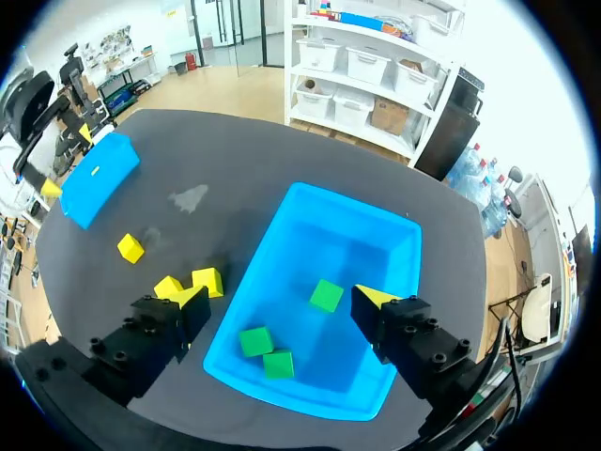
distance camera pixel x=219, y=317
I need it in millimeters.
Somewhere near 217 mm.

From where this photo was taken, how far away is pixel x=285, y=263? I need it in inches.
Maybe 9.8 in.

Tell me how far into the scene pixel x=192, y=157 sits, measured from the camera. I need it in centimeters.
I'd estimate 36.7 cm.

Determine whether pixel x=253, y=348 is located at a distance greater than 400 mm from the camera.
No

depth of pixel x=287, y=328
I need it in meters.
The camera is 0.207 m from pixel x=287, y=328.

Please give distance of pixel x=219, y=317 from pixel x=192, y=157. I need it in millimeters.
~316 mm

